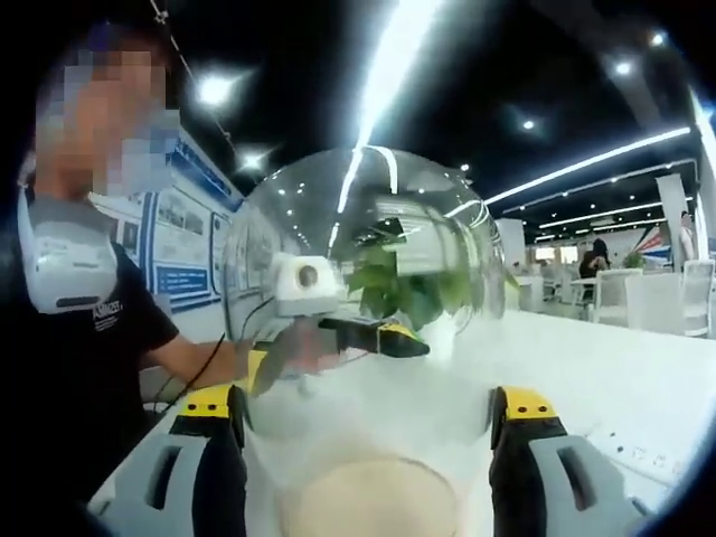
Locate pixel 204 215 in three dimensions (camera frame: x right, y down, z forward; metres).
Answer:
(-2.004, -0.742, 2.330)

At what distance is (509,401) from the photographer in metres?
0.076

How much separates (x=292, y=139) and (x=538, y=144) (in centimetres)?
344.3

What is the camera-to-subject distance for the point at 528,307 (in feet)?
10.750

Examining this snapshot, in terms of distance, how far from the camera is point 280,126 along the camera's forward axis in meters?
2.407

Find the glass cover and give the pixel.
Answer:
(359, 301)

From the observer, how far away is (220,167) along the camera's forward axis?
262.3 cm

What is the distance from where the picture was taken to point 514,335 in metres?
0.641

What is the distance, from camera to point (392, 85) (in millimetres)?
1811

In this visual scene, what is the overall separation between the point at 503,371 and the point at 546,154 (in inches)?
147.39

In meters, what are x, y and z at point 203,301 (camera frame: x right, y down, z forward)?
(-1.938, 0.302, 2.289)

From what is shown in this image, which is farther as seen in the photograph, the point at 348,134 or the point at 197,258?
the point at 348,134

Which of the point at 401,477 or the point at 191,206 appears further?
the point at 191,206

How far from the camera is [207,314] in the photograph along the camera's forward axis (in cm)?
236.0

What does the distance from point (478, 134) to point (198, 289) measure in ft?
12.917

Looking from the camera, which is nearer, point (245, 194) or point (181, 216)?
point (181, 216)

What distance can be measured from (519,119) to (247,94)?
10.308ft

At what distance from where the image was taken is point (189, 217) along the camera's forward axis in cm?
198.6
